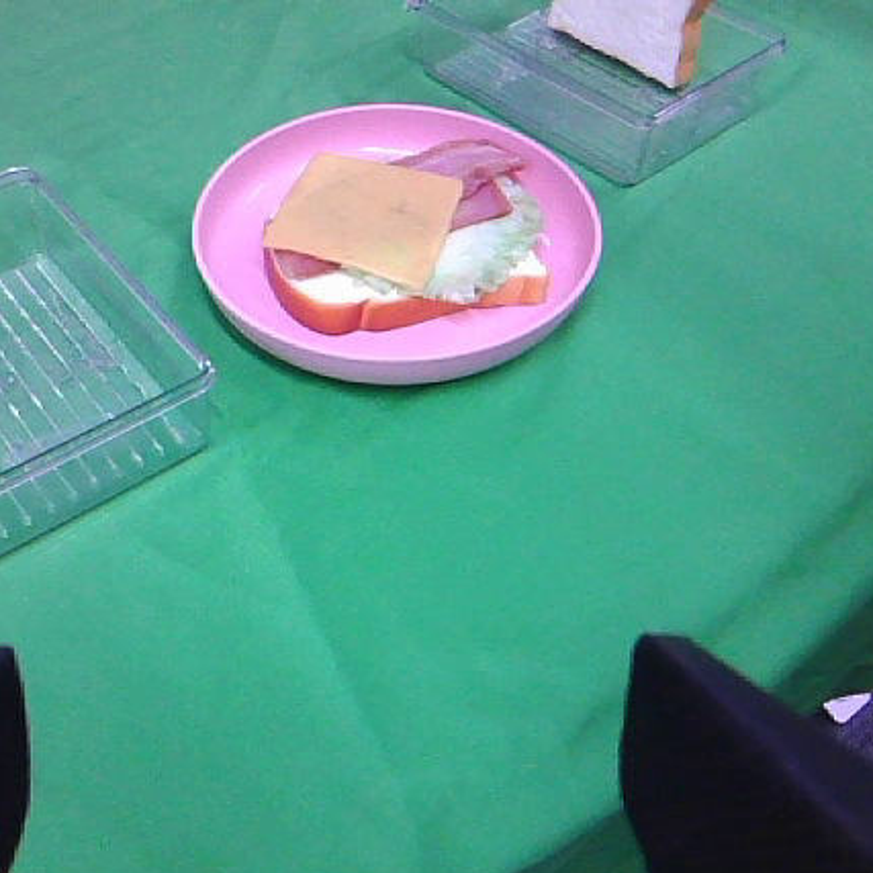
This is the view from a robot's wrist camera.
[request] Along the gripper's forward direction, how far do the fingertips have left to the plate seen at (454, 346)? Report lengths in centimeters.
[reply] Around 37.8 cm to go.
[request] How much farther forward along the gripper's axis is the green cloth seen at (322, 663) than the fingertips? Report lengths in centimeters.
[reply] Close to 23.7 cm.
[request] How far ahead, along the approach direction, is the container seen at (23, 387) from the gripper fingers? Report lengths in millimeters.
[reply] Still 372 mm.
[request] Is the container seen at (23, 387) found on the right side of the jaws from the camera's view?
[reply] No
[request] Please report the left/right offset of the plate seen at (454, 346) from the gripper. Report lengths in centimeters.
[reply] Just about 7.1 cm right.
